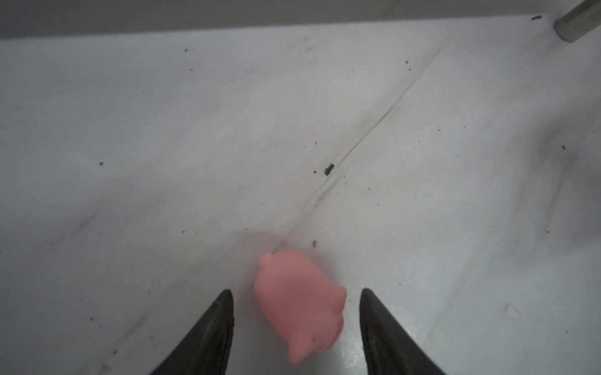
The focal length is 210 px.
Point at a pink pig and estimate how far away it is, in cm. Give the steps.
Position in the image: (301, 301)
Edges: (267, 318), (332, 281)
Apparent size = √((332 - 267)² + (318 - 281)²) = 75 px
Physical size ≈ 3.0 cm
Depth = focal length × physical size / apparent size = 210 × 3.0 / 75 = 8.4 cm
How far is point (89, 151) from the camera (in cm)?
11.1
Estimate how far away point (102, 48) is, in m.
0.125
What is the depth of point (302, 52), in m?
0.145
